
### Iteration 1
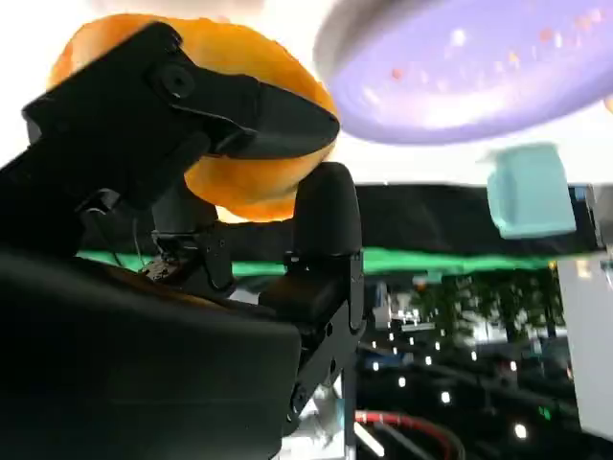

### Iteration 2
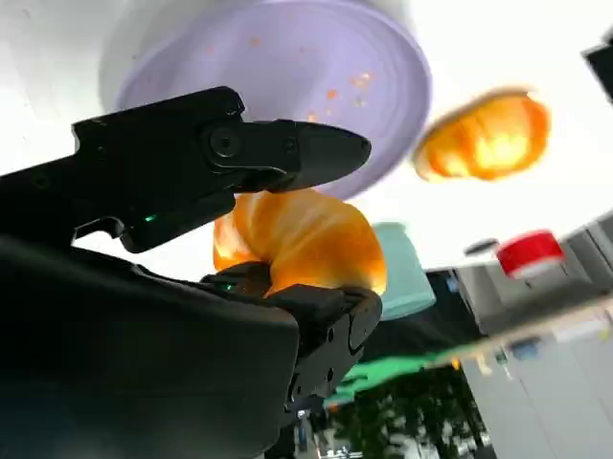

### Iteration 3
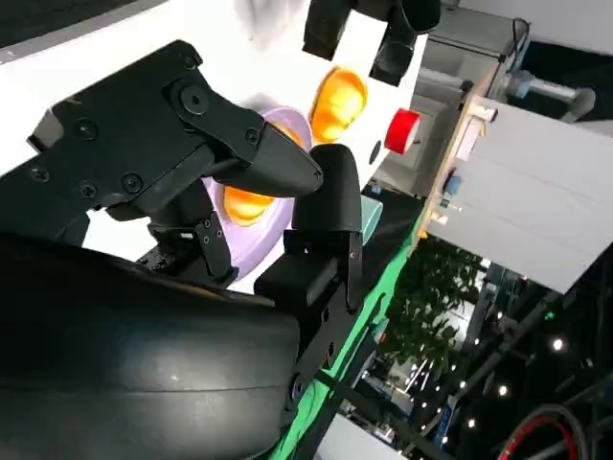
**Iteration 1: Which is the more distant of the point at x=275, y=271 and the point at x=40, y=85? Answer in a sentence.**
As for the point at x=275, y=271 and the point at x=40, y=85, the farther away is the point at x=275, y=271.

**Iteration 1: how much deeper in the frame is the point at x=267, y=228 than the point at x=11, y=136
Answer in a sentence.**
Along the optical axis, the point at x=267, y=228 lies beyond the point at x=11, y=136 by 46.5 cm.

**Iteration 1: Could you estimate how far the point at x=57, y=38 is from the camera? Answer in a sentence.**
The estimated depth of the point at x=57, y=38 from the camera is 19.0 cm.

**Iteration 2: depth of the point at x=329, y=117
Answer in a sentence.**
Measured from the camera, the point at x=329, y=117 is 25.9 cm away.

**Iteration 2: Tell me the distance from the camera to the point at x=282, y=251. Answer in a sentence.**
From the lens, the point at x=282, y=251 is about 13.9 cm away.

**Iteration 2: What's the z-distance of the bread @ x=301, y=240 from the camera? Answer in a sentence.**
The bread @ x=301, y=240 has a depth from the camera of 13.7 cm.

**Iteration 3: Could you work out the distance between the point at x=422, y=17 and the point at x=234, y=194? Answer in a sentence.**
A string stretched from the point at x=422, y=17 to the point at x=234, y=194 would measure 21.9 cm.

